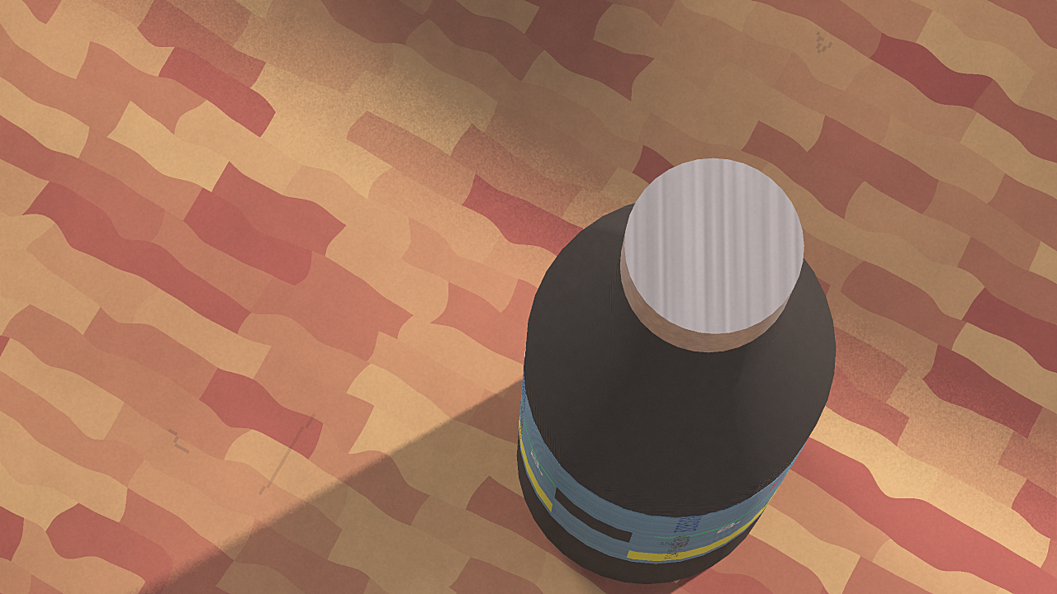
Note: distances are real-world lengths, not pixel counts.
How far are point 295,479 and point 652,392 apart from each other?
0.190 m

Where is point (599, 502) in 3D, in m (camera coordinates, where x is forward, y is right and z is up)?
(0.688, 0.014, -0.041)

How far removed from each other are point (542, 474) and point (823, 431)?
10.4 cm

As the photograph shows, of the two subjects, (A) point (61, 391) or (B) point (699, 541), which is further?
(A) point (61, 391)

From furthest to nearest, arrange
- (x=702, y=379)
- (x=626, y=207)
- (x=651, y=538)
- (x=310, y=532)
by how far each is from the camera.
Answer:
(x=310, y=532)
(x=651, y=538)
(x=626, y=207)
(x=702, y=379)

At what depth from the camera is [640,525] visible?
2.289ft

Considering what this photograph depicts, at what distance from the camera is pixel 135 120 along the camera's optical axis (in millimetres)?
813

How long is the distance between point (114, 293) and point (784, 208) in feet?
0.886

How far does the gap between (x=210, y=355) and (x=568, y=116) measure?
102mm

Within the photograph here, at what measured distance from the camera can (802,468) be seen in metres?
0.800

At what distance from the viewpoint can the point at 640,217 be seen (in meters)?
0.574

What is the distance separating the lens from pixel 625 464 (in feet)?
2.135

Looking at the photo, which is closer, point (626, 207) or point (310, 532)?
point (626, 207)

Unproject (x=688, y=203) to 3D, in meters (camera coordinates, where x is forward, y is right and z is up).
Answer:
(0.574, 0.027, 0.016)

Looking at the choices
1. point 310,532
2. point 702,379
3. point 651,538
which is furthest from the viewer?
point 310,532

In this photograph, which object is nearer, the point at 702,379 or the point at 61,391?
the point at 702,379

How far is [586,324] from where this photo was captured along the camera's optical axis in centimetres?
63.4

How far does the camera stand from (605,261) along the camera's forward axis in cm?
63.6

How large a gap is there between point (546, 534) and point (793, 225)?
9.09 inches

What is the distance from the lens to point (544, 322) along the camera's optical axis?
65.6 centimetres

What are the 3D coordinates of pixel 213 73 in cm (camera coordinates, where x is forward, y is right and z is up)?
(81.6, -7.5, 5.3)

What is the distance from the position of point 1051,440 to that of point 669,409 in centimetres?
19.9

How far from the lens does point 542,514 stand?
77.1cm
